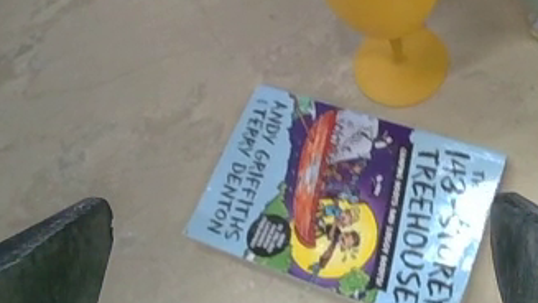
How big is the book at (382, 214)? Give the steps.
True size: about 19.7 cm
Edge pixels: (219, 160), (478, 246)
Size in the image = sqrt((478 - 219)^2 + (246 - 160)^2) = 273 px
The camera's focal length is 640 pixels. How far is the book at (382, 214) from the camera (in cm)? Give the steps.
Distance = focal length * true size / size in the image = 640 * 19.7 / 273 = 46.2 cm
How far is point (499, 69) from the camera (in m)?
0.493
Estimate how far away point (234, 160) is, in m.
0.480
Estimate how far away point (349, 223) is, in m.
0.441
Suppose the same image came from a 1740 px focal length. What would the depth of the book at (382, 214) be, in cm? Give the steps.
Distance = focal length * true size / size in the image = 1740 * 19.7 / 273 = 125.6 cm
